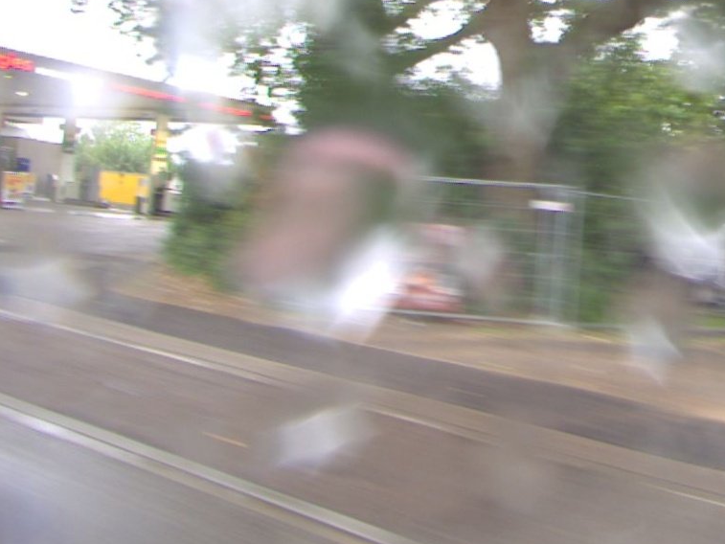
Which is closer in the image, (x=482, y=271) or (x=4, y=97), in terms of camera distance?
(x=482, y=271)

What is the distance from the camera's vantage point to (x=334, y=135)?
48.1 ft

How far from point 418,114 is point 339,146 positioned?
1.27m

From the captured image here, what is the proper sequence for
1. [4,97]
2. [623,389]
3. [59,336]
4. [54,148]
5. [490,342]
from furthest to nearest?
[54,148], [4,97], [490,342], [59,336], [623,389]

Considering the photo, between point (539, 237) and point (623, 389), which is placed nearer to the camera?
point (623, 389)

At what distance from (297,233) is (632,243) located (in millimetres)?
5304

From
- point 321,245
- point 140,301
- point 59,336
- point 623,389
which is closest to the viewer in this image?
point 623,389

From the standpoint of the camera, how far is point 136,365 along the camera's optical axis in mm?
9141

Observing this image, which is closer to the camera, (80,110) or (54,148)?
(80,110)

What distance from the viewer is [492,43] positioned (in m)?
15.1

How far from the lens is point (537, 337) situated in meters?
12.2

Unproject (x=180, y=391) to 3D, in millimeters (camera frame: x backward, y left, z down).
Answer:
(-8243, 1415, 935)

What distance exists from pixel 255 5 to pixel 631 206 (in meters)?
10.9

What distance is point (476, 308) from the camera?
13.5 meters

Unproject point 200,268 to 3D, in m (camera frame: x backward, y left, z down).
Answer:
(-17.81, 2.73, -0.06)

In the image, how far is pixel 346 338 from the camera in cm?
1194

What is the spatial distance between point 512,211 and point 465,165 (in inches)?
40.8

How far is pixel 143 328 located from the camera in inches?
450

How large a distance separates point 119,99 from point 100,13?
37.5 feet

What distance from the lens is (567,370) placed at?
32.0 feet

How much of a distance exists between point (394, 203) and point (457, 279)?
1.40 m

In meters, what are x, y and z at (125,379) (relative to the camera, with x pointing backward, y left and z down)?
(-8.60, 1.91, 0.87)

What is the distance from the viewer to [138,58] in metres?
34.4
